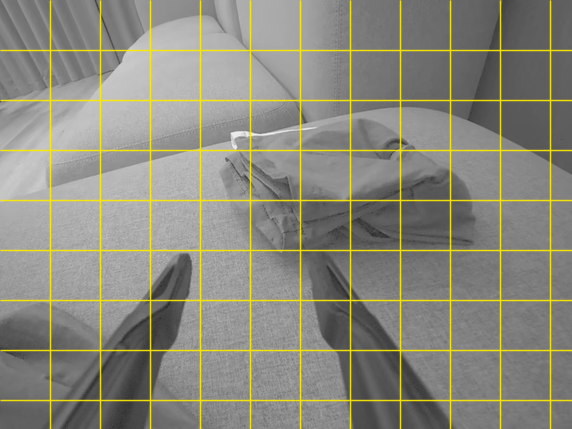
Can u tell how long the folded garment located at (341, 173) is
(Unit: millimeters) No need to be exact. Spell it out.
one hundred sixty-seven millimetres
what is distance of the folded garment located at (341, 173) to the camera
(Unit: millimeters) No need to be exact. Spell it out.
one hundred ninety-four millimetres
